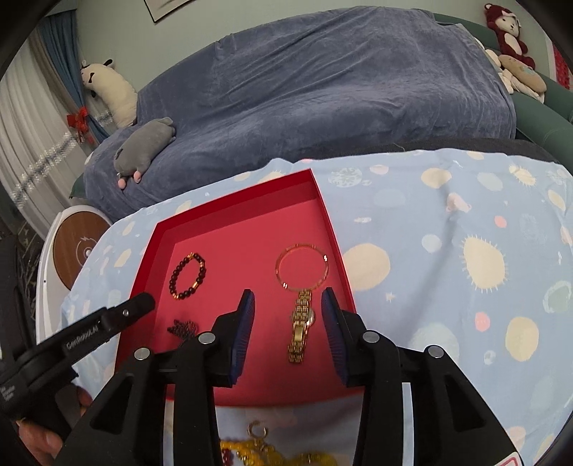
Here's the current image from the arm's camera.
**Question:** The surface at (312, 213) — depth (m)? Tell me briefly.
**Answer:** Looking through the camera, the surface at (312, 213) is about 0.275 m away.

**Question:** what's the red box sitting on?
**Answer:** It's on a light blue cloth with pale spots.

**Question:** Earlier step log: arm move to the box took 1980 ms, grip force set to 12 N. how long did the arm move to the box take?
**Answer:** The arm move took 1980 ms.

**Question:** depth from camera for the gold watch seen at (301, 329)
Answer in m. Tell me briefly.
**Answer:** The gold watch seen at (301, 329) lies at roughly 0.178 m from the camera.

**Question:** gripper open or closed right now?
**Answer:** It's open, with a gap between the two black fingers.

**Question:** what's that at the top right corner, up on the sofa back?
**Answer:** It's a brown plush toy dressed in red.

